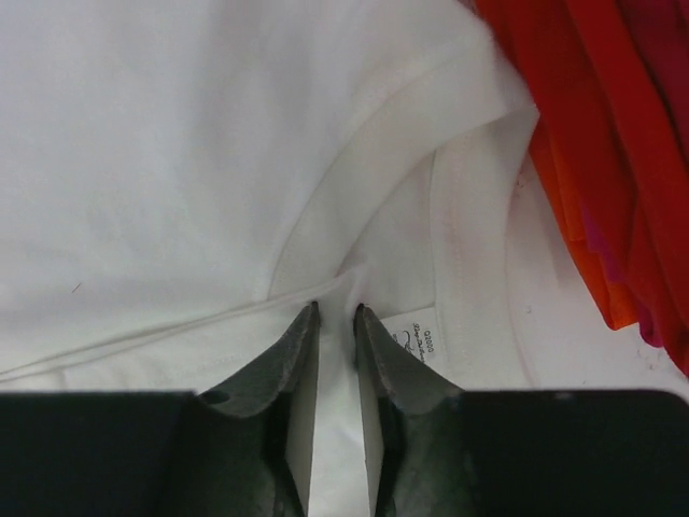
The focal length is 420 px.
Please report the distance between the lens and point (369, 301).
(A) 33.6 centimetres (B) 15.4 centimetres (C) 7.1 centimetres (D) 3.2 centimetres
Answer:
(B)
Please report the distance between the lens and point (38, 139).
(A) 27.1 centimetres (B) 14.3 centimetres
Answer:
(B)
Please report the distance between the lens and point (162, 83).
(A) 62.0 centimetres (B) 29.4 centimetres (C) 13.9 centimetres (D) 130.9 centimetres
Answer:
(C)
